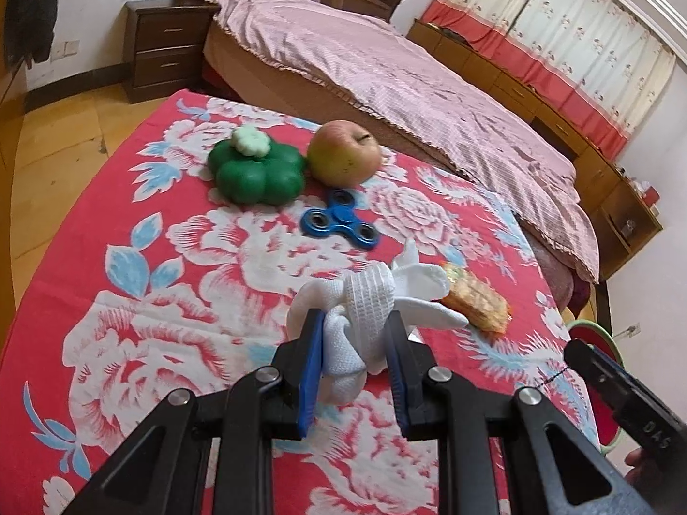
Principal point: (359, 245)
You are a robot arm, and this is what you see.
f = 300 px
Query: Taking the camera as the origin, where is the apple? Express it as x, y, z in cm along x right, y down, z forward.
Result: (-1.3, -8.0, 26.3)
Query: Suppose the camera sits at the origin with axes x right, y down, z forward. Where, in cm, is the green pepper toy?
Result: (-8.8, -5.9, 23.3)
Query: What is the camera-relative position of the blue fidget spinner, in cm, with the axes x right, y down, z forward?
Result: (-1.7, -1.9, 26.3)
